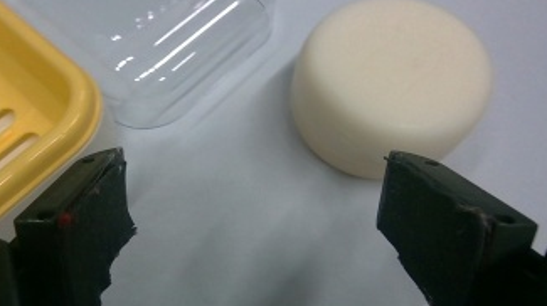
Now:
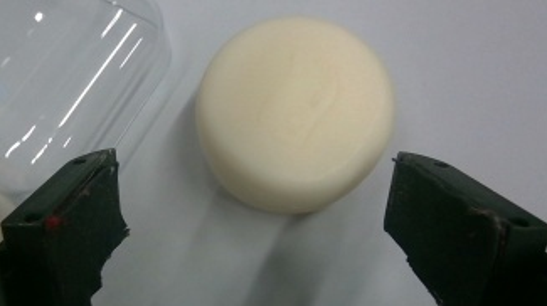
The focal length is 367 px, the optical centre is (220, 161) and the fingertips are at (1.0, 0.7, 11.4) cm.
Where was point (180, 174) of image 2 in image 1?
[267, 123]
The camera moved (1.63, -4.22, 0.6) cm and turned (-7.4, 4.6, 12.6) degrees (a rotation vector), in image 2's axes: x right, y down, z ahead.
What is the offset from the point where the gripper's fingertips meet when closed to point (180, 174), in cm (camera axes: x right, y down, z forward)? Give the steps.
In image 1: (267, 123)
Lens distortion: small
With the camera's turn undone = (267, 123) rotated by (7.4, -4.6, -12.6) degrees = (223, 69)
Shift in y = 69 - 174 = -105 px
Pixels from centre = 69 - 161 = -92 px
Depth = (focal length × move down - pixels from centre × move ahead) / shift = (367 × (-4.22) - (-92) × 0.6) / (-105) = (-1548.74 - (-55.2)) / (-105) = -1493.54 / (-105) = 14.2 cm
Right of the camera = (x - centre x) × depth / focal length = (180 - 220) × 14.2 / 367 = -1.5 cm
Down from the camera = (y - centre y) × depth / focal length = (174 - 161) × 14.2 / 367 = 0.5 cm
From the fingertips = (right, down, depth) - fingertips = (-1.5, 0.5, 14.2) - (1.0, 0.7, 11.4) = (-2.5, -0.2, 2.8) cm
Between the fingers? no
